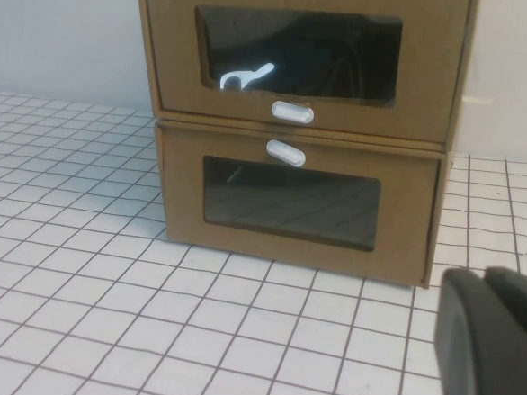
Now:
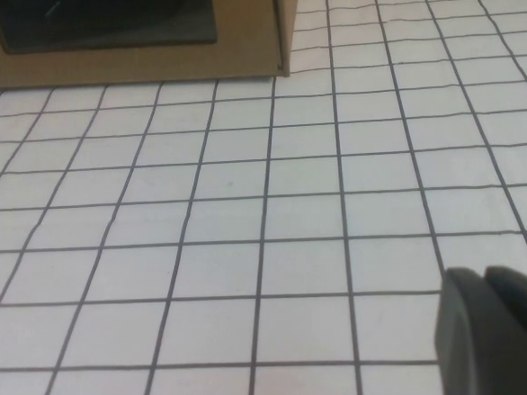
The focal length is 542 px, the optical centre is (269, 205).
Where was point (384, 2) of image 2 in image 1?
[522, 232]
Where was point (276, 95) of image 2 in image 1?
[415, 306]
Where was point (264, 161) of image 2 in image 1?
[399, 372]
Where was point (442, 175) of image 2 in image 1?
out of view
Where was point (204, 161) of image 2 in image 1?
[347, 357]
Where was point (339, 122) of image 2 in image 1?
hidden
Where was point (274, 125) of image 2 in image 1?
[411, 336]
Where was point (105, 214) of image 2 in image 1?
[262, 387]
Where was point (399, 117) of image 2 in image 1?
hidden
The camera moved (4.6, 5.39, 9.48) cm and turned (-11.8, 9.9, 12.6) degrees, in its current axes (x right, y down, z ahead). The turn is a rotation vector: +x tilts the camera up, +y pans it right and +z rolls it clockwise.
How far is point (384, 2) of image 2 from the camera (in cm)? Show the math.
In image 1: (522, 232)
Lens distortion: small
Corrected for the turn = (522, 232) rotated by (11.8, -9.9, -12.6) degrees = (408, 78)
Disparity in y = 78 - 2 = 76 px
Pixels from centre = 78 - 205 = -127 px
Depth = (focal length × move down - pixels from centre × move ahead) / disparity = (542 × 5.39 - (-127) × 9.48) / 76 = (2921.38 - (-1203.96)) / 76 = 4125.34 / 76 = 54.3 cm
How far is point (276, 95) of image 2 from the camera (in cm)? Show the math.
In image 1: (415, 306)
Lens distortion: small
Corrected for the turn = (415, 306) rotated by (11.8, -9.9, -12.6) degrees = (323, 170)
Disparity in y = 170 - 95 = 75 px
Pixels from centre = 170 - 205 = -35 px
Depth = (focal length × move down - pixels from centre × move ahead) / disparity = (542 × 5.39 - (-35) × 9.48) / 75 = (2921.38 - (-331.8)) / 75 = 3253.18 / 75 = 43.4 cm
